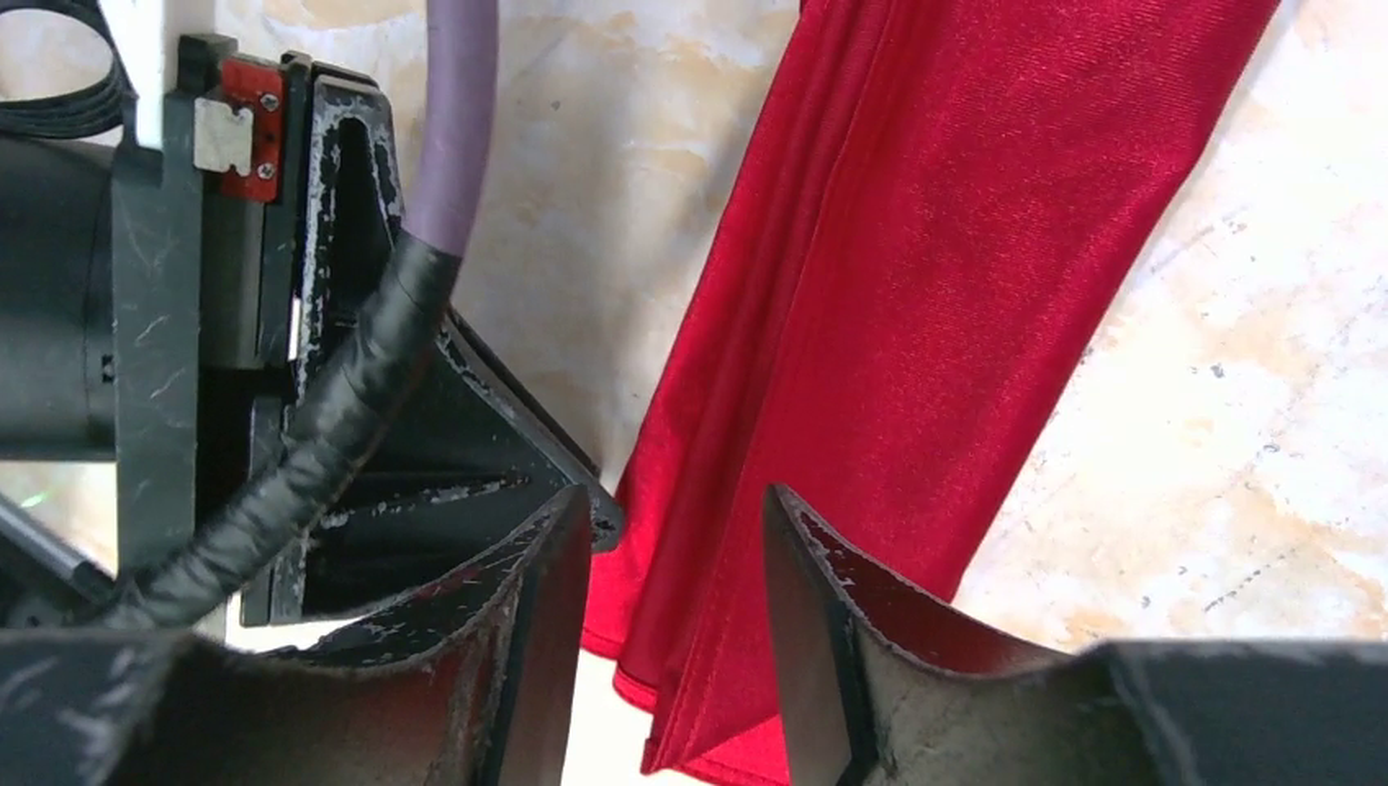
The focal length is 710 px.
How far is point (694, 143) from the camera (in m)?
0.174
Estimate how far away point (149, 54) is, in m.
0.091
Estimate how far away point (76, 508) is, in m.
0.267
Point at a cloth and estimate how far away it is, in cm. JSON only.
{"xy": [981, 138], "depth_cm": 15.7}
